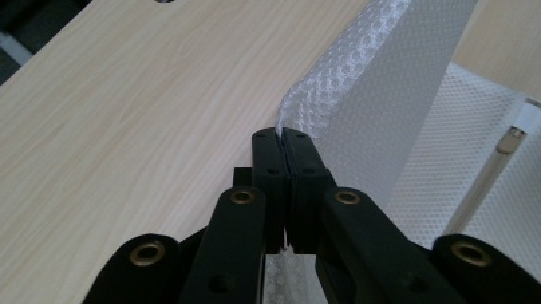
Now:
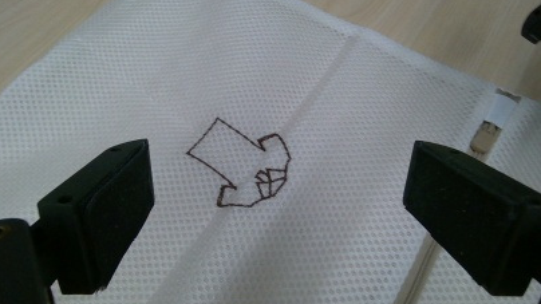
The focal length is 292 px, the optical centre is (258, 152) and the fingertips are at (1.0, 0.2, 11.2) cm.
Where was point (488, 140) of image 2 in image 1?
[513, 143]
